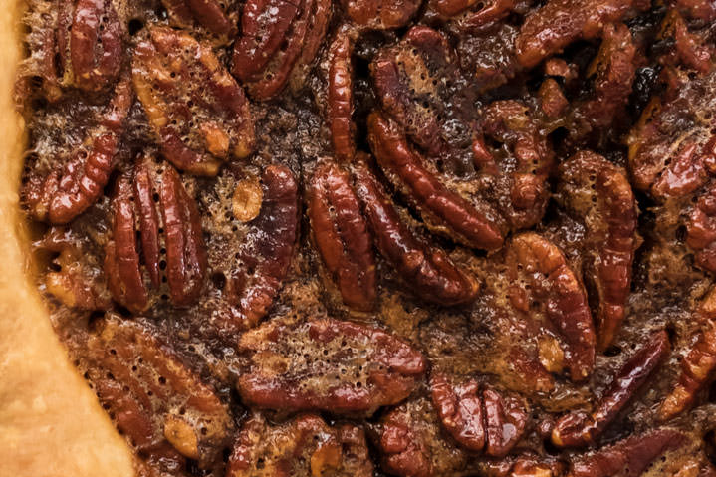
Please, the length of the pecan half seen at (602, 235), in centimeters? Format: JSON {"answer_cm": 3.2}
